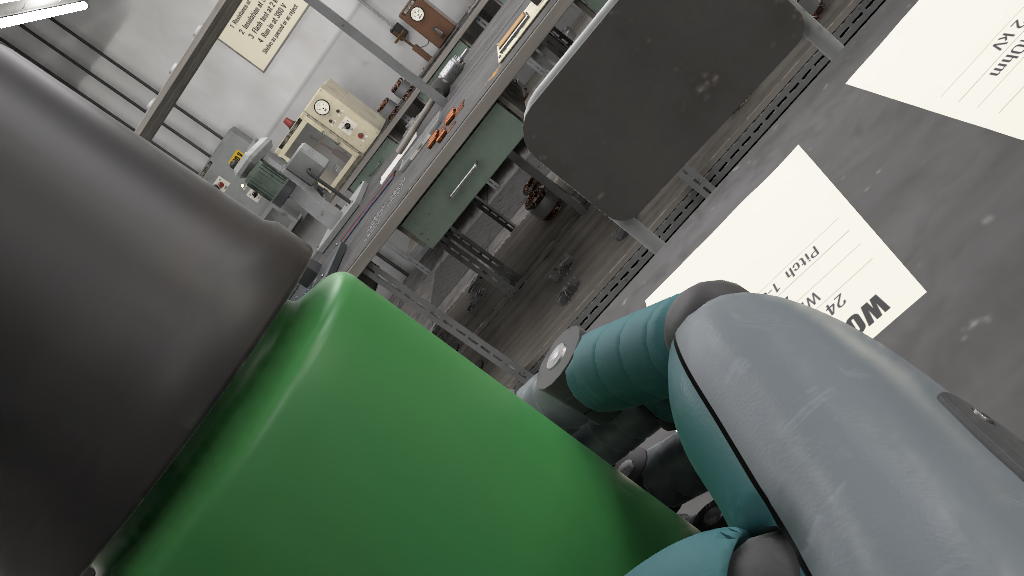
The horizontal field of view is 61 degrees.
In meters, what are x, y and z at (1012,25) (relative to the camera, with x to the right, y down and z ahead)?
(0.258, -0.135, 0.449)

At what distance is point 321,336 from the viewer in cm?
13.4

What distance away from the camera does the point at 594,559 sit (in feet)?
0.477

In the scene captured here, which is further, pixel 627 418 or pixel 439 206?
pixel 439 206

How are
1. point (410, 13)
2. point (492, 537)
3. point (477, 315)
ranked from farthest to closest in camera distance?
point (410, 13) → point (477, 315) → point (492, 537)

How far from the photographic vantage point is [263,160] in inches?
131.77

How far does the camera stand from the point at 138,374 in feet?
0.390

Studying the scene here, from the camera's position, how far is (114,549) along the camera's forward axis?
0.435ft

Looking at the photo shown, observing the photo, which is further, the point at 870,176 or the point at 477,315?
the point at 477,315

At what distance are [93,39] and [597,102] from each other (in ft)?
18.630

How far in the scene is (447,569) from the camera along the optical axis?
0.132 meters

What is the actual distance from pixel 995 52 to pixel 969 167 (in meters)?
0.081

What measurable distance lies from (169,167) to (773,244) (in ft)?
1.417

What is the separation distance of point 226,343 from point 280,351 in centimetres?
1.4

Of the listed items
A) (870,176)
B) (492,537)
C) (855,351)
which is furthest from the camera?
(870,176)

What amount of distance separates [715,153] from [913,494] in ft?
7.747

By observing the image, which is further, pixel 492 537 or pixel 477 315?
pixel 477 315

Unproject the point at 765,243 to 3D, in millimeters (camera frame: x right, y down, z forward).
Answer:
(153, -27, 527)

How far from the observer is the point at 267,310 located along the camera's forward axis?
0.131 meters

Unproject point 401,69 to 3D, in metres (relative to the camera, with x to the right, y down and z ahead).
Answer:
(-0.361, -0.713, 2.847)

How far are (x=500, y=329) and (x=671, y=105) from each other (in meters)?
1.986

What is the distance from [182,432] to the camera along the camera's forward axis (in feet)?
0.391

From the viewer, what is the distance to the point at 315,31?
19.023 feet
